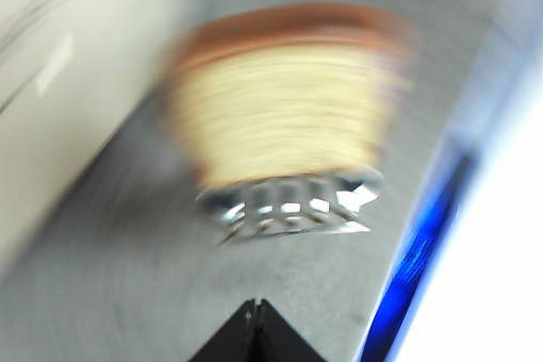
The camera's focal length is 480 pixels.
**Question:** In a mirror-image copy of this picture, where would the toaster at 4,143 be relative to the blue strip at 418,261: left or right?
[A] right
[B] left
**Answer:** A

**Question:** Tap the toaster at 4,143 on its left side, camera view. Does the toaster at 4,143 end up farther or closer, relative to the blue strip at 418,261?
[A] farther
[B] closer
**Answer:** B

